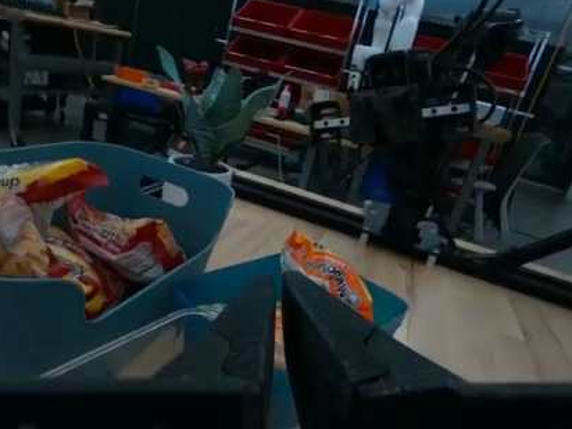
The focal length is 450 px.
How far would my fingertips travel in a straight line to get to the orange Maruchan noodle packet at (306, 257)?
A. 8.1 inches B. 16.3 inches C. 23.1 inches D. 11.4 inches
D

Determine if the end effector, advanced 2.8 inches along its pointing direction, would still be short of the small teal bin at (4, 326).
A. No B. Yes
B

how much do we shift the wrist sideways to center the fingers on the small teal bin at (4, 326)
A. left: 5.4 inches B. right: 5.4 inches
A

